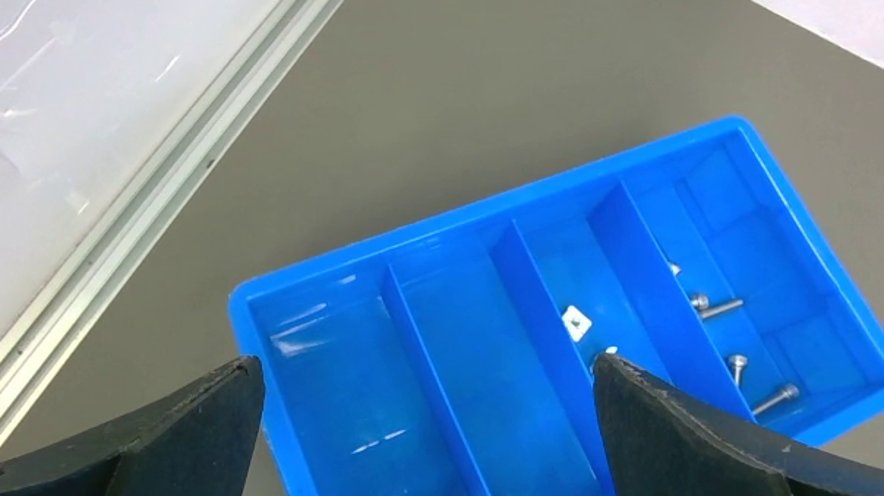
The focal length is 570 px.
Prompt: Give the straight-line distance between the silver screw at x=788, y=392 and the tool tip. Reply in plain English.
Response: 35.7 centimetres in a straight line.

